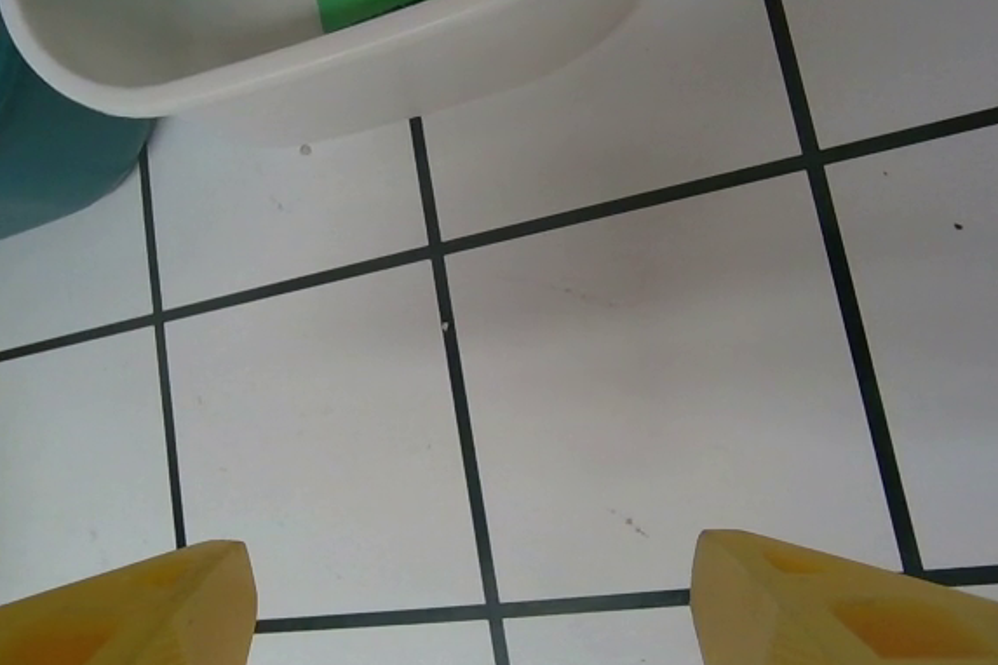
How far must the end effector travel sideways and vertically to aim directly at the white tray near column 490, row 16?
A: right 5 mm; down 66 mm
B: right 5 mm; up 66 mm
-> B
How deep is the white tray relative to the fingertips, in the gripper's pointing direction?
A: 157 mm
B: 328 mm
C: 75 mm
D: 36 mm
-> C
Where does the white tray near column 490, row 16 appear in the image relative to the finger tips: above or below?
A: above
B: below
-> A
